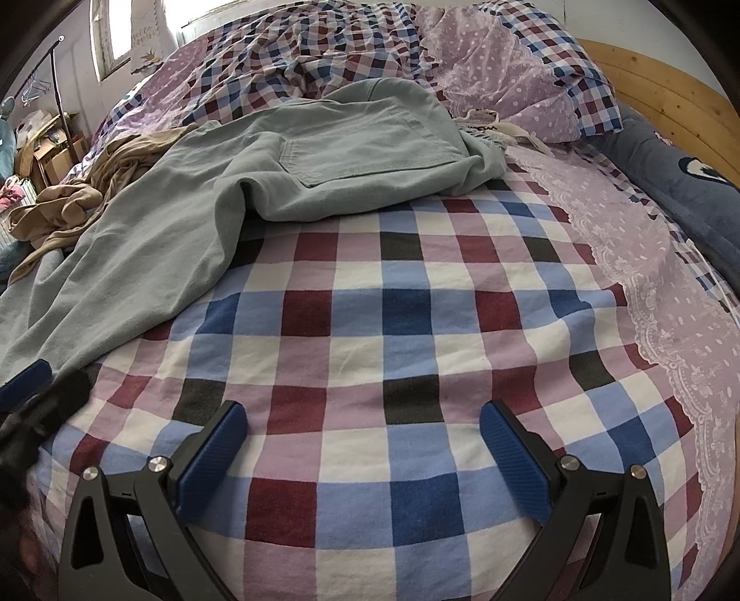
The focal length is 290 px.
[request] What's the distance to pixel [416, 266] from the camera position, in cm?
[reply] 15.1 centimetres
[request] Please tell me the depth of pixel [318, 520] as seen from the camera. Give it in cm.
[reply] 7.5 centimetres
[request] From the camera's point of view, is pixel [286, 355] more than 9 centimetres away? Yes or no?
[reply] Yes
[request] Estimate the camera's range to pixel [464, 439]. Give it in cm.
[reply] 9.6 centimetres
